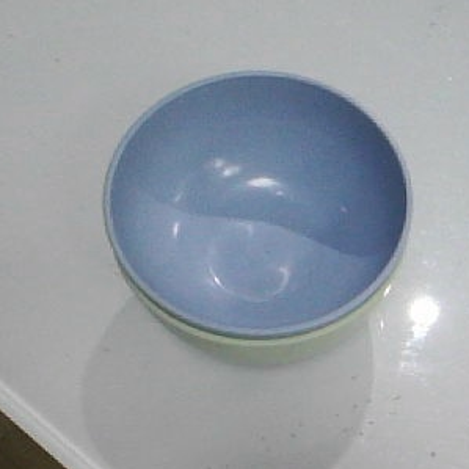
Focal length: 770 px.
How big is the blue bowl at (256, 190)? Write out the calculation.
Physical size ≈ 13.3 cm
Opposite edges: (105, 206), (407, 206)
Size in the image = 407 − 105 = 302 px
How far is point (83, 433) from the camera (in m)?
0.363
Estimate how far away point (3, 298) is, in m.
0.398
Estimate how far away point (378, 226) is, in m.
0.363
